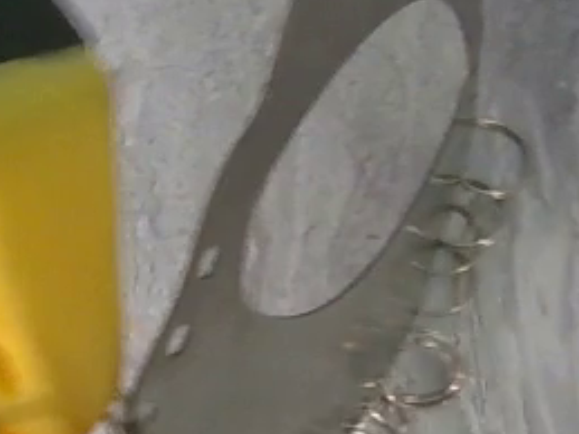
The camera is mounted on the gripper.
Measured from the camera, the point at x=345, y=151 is 26.0 cm away.
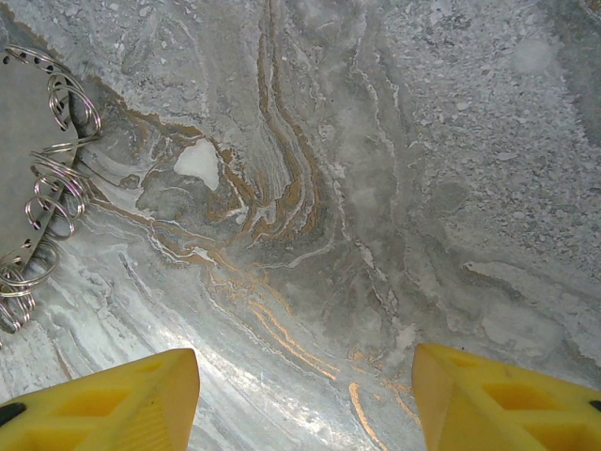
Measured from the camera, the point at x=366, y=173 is 13.5 cm away.
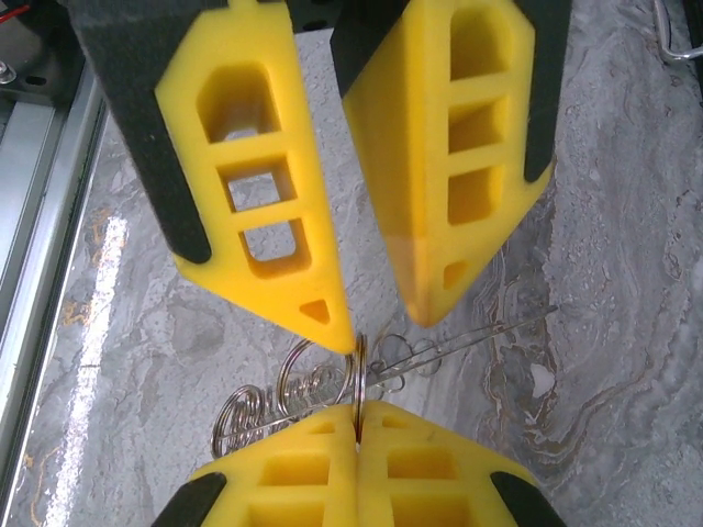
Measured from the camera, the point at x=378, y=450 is 7.0 cm away.
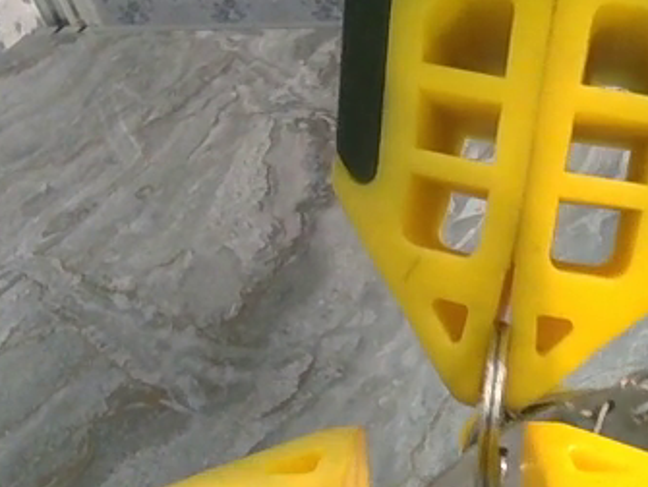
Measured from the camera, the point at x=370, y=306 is 41.6 cm away.
